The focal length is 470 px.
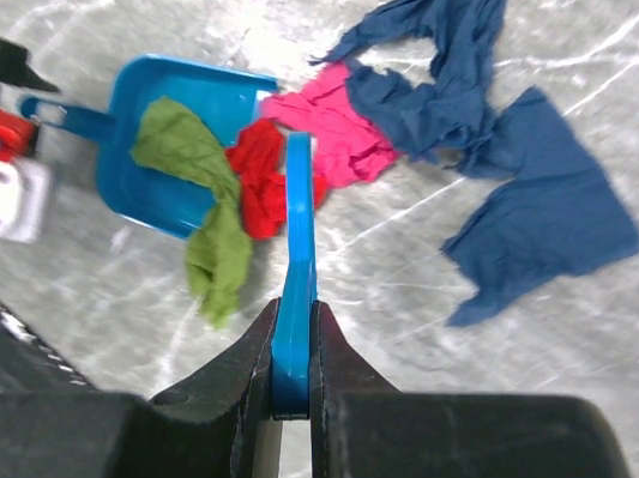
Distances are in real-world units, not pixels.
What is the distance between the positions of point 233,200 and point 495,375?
8.33 inches

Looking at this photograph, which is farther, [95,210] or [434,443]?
[95,210]

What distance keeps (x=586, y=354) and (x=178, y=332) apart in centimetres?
28.6

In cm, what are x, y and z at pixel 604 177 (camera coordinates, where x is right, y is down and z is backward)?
(17.4, -3.7, -28.8)

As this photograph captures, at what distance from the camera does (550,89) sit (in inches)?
11.57

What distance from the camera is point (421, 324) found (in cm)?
31.9

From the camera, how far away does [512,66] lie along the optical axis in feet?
0.977

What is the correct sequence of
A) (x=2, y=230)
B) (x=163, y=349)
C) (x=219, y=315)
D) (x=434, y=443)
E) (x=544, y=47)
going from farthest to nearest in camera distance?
(x=163, y=349) → (x=219, y=315) → (x=544, y=47) → (x=2, y=230) → (x=434, y=443)

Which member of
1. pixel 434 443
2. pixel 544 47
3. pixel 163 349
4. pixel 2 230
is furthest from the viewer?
pixel 163 349

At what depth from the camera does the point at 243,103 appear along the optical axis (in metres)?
0.336

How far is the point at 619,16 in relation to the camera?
283 mm

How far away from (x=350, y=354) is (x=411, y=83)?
0.835ft

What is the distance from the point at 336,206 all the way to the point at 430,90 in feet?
0.319

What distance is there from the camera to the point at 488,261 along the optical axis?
0.999 feet

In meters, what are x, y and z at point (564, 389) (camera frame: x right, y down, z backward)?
(0.158, 0.098, -0.301)

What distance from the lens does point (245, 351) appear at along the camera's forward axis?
9.7 cm

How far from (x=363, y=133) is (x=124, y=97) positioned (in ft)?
0.577

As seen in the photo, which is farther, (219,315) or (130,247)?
(130,247)

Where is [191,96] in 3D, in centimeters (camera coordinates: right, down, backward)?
(-9.4, -10.4, -34.5)

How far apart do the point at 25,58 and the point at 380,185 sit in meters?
0.219

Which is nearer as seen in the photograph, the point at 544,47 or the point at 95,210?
the point at 544,47

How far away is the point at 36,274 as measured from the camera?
0.386 metres

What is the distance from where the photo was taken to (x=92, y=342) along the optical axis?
0.377 meters
